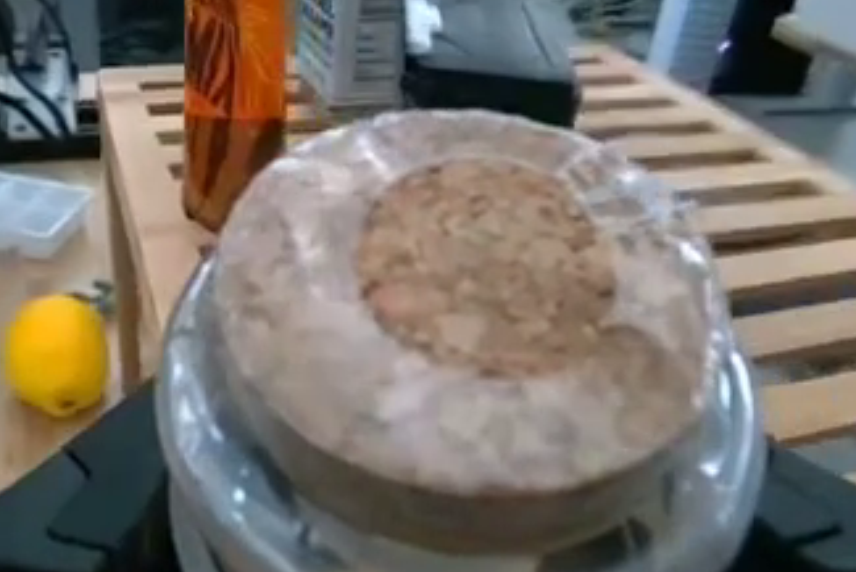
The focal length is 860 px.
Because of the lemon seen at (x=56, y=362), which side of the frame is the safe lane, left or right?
right
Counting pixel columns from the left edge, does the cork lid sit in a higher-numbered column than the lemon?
yes
